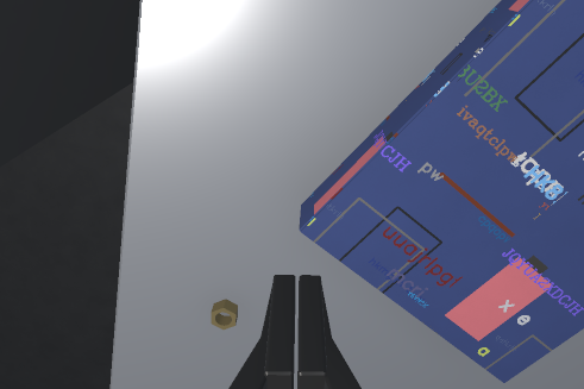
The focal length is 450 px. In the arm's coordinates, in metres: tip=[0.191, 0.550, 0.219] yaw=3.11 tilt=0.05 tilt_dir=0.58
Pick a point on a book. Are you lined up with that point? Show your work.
Book: pixel (537, 145)
Going straight down, the gripper lands at: (307, 146)
Gap right in the image ≈ 0.112 m
Gap up in the image ≈ 0.016 m
Image right, in the arm's axes = (cos(yaw), sin(yaw)) = (cos(3.11), sin(3.11)) = (-1.000, 0.032)
Image up, in the arm's axes = (-sin(yaw), cos(yaw)) = (-0.032, -1.000)
Move = gap right · image right + gap up · image up = 0.112 · (-1.000, 0.032) + 0.016 · (-0.032, -1.000) = (-0.113, -0.012) m
Target = tip + move = (0.191, 0.550) + (-0.113, -0.012) = (0.078, 0.538) m
Length of the move = √((-0.113)² + (-0.012)²) = 0.114 m
Lined up (within 0.02 m)? 0.114 ≥ 0.02, so no
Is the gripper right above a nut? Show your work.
Nut: pixel (223, 319)
Going straight down, the gripper lands at: (307, 146)
Gap right in the image ≈ -0.053 m
Gap up in the image ≈ -0.124 m
Image right, in the arm's axes = (cos(yaw), sin(yaw)) = (cos(3.11), sin(3.11)) = (-1.000, 0.032)
Image up, in the arm's axes = (-sin(yaw), cos(yaw)) = (-0.032, -1.000)
Move = gap right · image right + gap up · image up = -0.053 · (-1.000, 0.032) + (-0.124) · (-0.032, -1.000) = (0.057, 0.122) m
Target = tip + move = (0.191, 0.550) + (0.057, 0.122) = (0.248, 0.672) m
Length of the move = √(0.057² + 0.122²) = 0.135 m
Lined up (within 0.02 m)? 0.135 ≥ 0.02, so no
